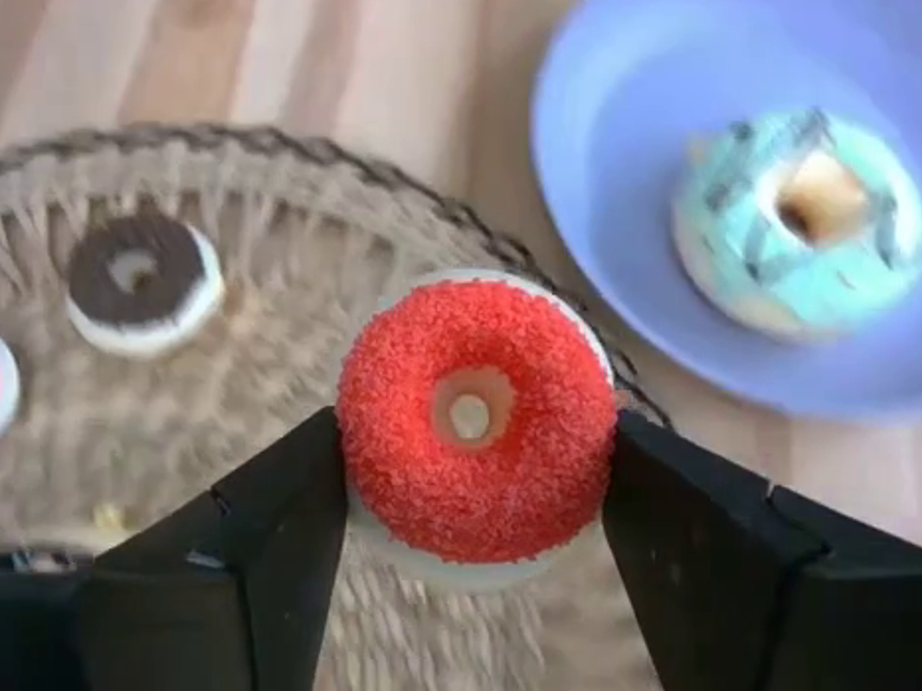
Question: narrower than 17cm, the green-iced donut at pixel column 796, row 208?
Answer: yes

Question: What's the grasp width for the red donut at pixel column 485, row 499?
Answer: Somewhere near 4cm.

Question: Camera distance of the lavender plate?
Answer: About 26cm.

Question: Is the red donut at pixel column 485, row 499 or is the green-iced donut at pixel column 796, row 208 the farther one from the camera?
Answer: The green-iced donut is farther.

